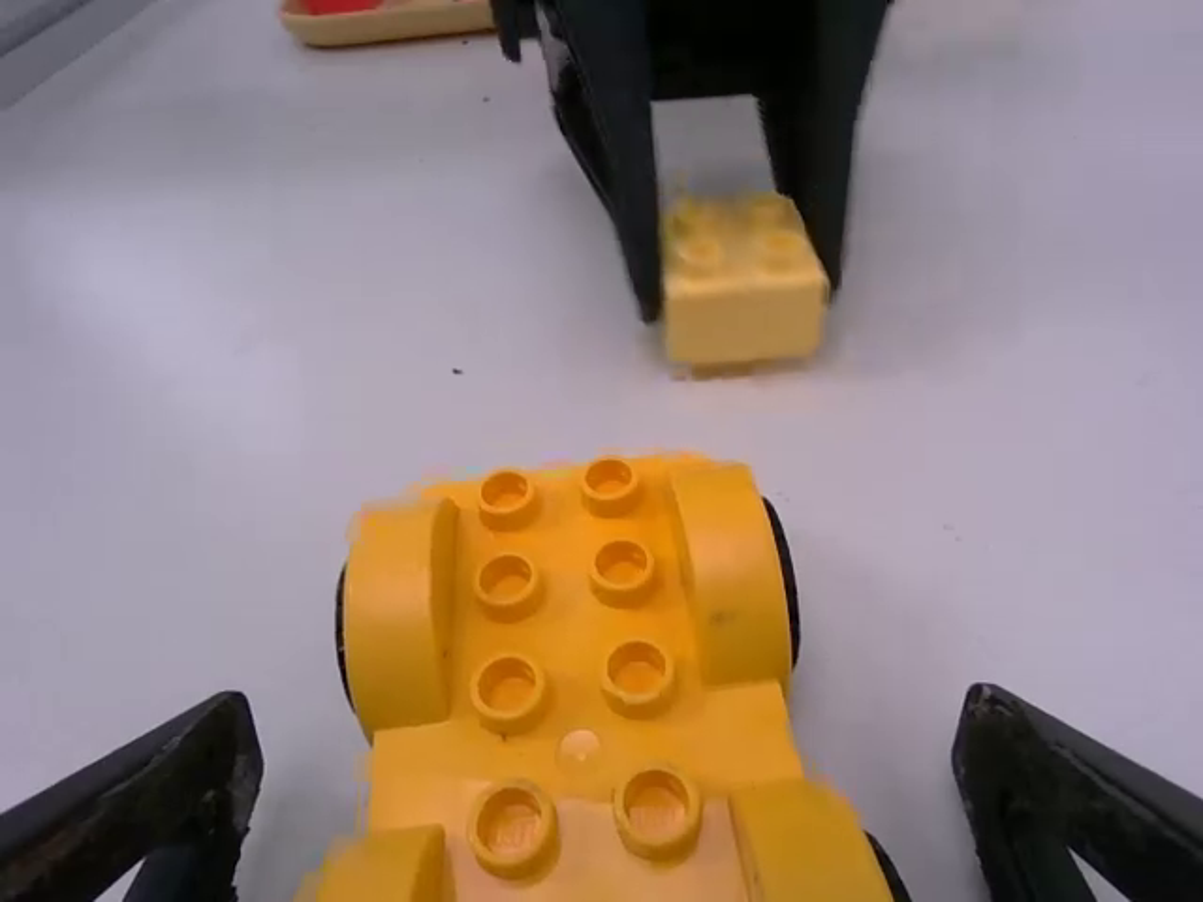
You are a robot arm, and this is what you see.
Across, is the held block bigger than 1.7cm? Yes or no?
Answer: yes
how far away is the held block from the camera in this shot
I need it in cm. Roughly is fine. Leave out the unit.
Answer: 15
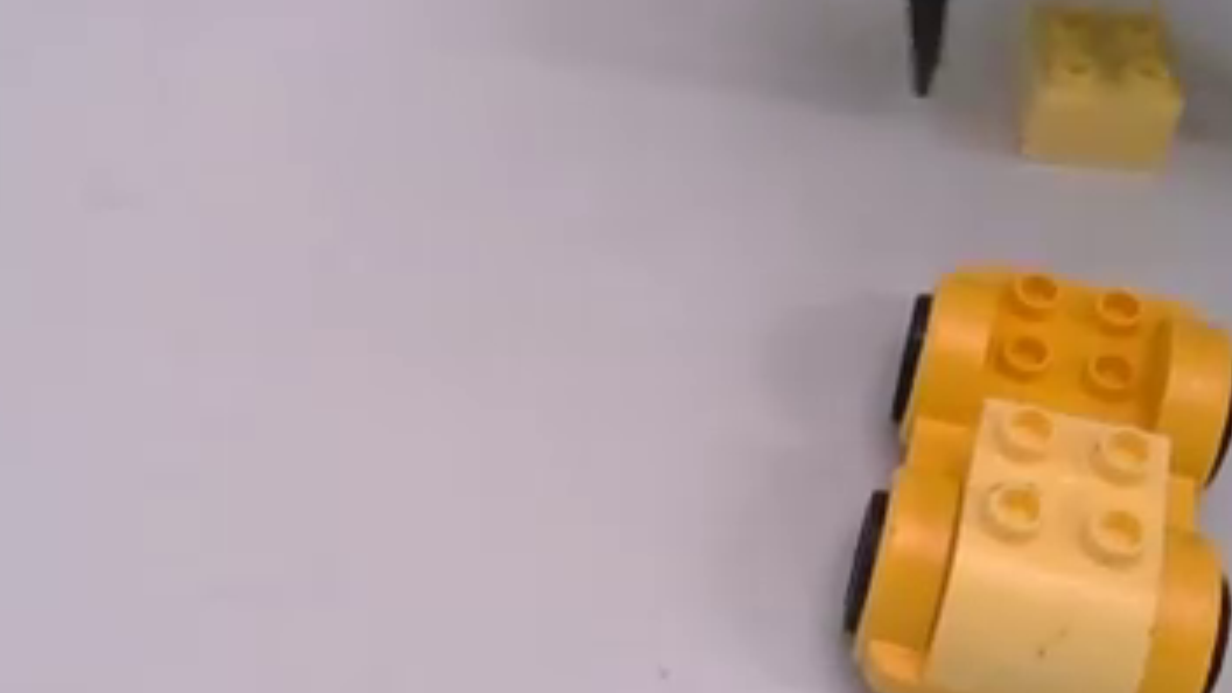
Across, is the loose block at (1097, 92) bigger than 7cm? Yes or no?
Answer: no
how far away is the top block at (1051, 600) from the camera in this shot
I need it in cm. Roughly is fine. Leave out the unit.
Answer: 22
